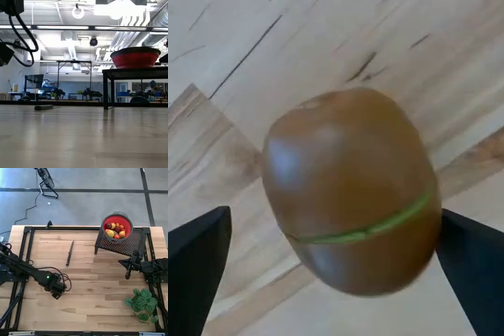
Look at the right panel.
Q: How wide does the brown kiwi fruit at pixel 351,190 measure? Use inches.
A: 2.0 in
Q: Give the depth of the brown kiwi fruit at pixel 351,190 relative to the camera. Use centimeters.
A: 8.3 cm
